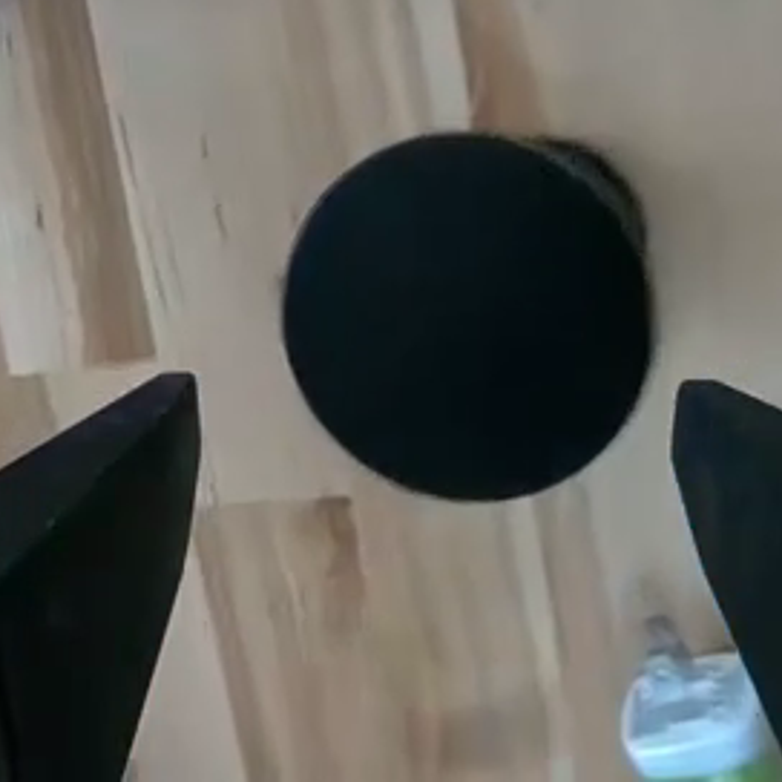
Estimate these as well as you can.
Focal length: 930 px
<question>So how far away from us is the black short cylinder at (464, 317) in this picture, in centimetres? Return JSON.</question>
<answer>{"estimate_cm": 11}</answer>
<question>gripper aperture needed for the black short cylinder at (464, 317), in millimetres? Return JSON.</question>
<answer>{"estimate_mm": 44}</answer>
